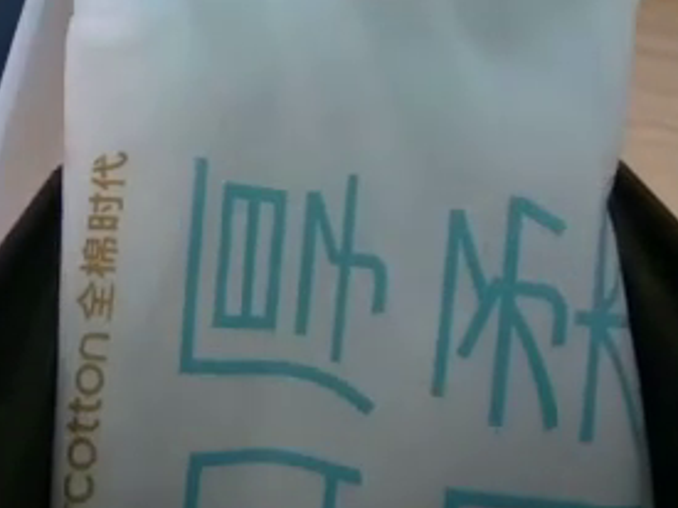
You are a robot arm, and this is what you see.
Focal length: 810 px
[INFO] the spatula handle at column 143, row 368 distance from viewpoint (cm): Not in view
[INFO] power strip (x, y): No power strip visible
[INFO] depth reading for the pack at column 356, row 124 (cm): 9
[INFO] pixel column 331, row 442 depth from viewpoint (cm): 9
